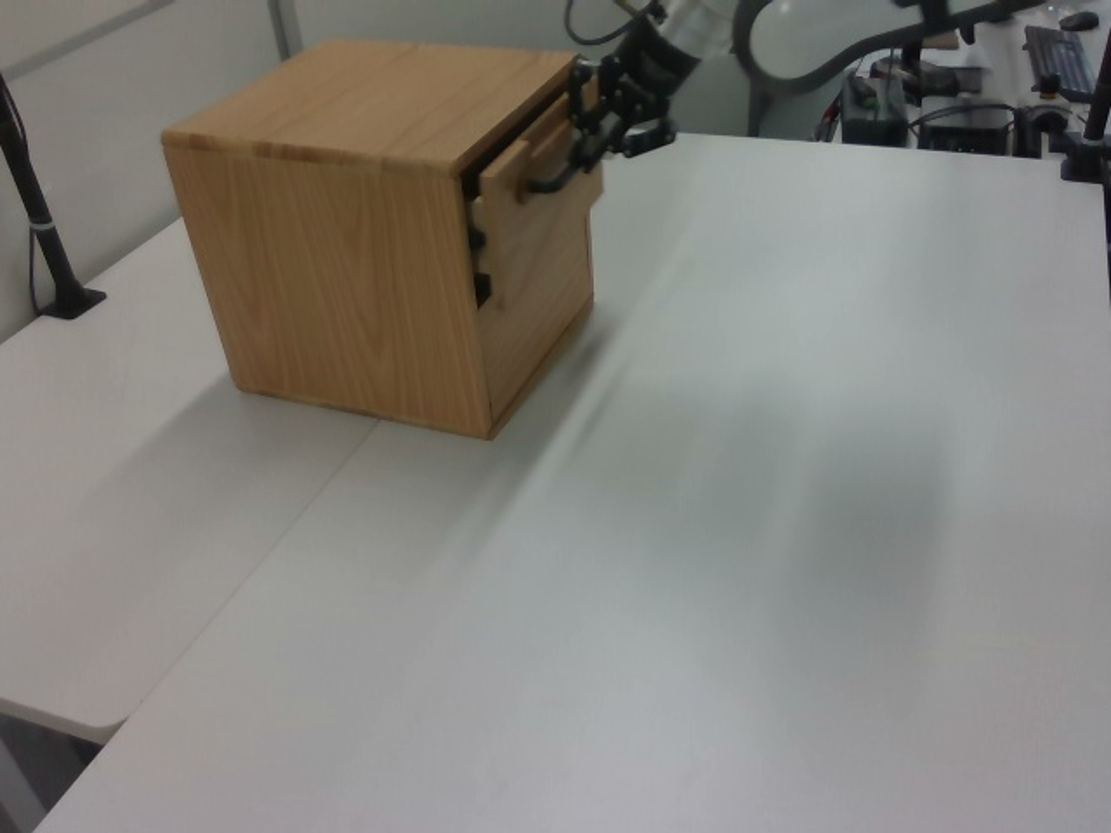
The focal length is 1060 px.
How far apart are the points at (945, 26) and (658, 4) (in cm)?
26.7
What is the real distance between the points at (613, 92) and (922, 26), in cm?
32.1
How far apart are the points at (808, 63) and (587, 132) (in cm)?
29.3
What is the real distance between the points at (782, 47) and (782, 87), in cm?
3.9
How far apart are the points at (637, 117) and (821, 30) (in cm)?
25.7
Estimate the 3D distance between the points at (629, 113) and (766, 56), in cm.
22.2
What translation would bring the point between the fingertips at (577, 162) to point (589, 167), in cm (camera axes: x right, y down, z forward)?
1.3, 0.8, -1.1
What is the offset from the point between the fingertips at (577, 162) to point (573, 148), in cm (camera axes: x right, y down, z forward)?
-0.4, -1.0, -2.0
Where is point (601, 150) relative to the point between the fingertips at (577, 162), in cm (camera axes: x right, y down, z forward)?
2.5, -0.6, -2.8
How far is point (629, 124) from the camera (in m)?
1.08
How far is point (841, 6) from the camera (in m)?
0.84
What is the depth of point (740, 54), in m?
0.90
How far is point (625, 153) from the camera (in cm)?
111.1
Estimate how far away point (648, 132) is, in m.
1.11
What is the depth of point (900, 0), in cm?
83.1
